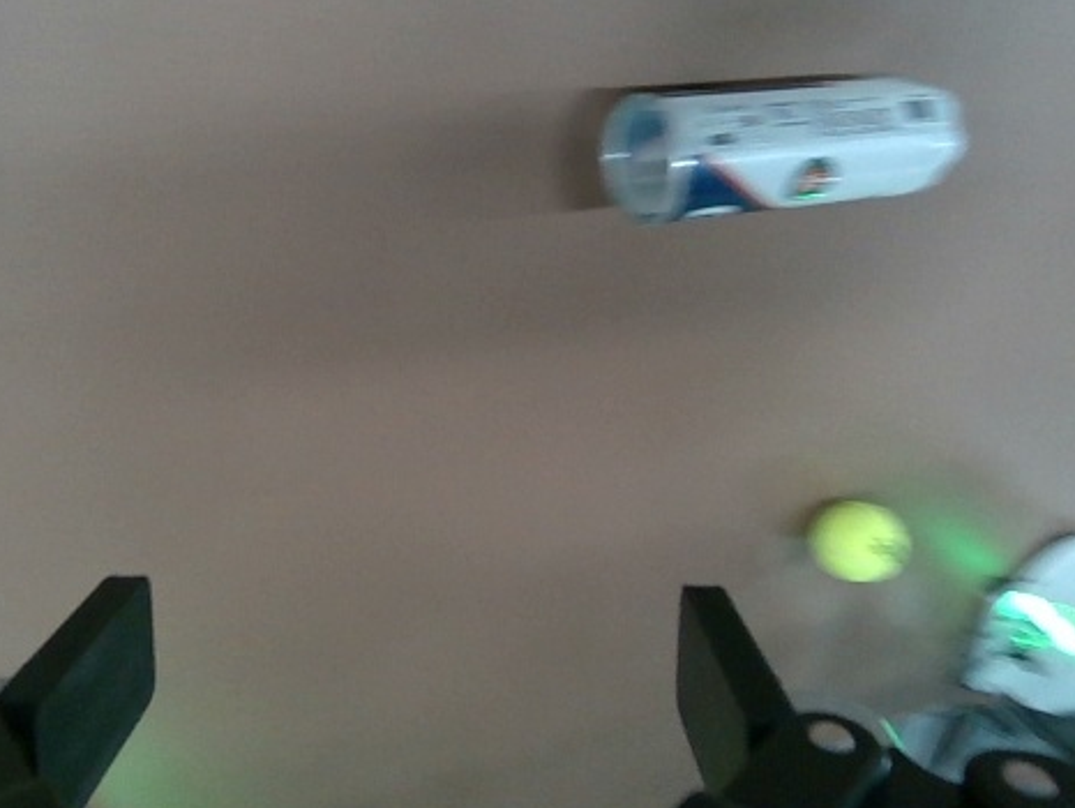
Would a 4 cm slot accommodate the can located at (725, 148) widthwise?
No

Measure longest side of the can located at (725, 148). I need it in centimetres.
Approx. 23.0 cm

